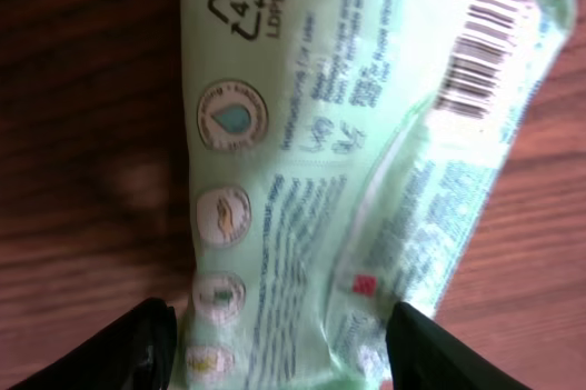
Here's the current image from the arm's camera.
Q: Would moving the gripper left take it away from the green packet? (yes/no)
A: Yes
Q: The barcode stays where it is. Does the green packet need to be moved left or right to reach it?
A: right
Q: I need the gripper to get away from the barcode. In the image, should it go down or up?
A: down
